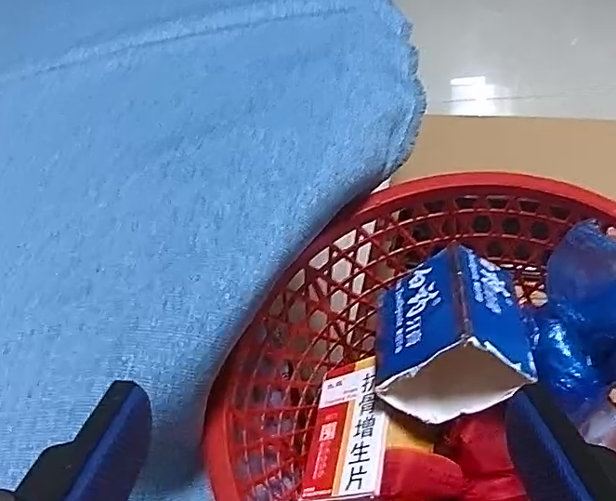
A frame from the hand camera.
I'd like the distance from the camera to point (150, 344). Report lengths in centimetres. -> 20.5 centimetres
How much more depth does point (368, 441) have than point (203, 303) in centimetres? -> 4.8 centimetres
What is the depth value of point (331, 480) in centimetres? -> 25.7 centimetres
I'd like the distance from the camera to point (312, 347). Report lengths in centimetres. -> 30.2 centimetres
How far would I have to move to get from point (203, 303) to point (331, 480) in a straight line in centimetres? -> 11.1 centimetres
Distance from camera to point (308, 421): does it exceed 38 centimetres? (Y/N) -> N
